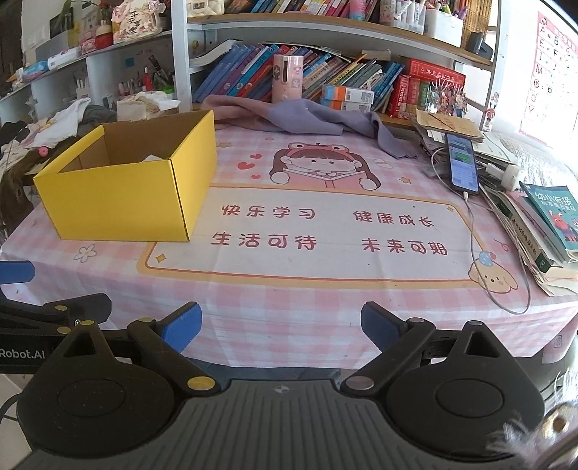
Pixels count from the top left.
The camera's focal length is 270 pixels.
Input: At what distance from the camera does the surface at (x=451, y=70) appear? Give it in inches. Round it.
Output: About 24 inches.
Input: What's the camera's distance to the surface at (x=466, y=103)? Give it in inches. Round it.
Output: 26 inches from the camera.
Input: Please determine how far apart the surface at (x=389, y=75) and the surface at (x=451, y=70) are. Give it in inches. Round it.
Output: I get 9 inches.
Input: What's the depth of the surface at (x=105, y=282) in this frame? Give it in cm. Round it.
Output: Depth: 29 centimetres.
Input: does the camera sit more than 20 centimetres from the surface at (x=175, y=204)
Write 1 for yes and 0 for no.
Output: 1
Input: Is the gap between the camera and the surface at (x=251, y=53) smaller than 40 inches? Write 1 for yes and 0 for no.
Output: 1
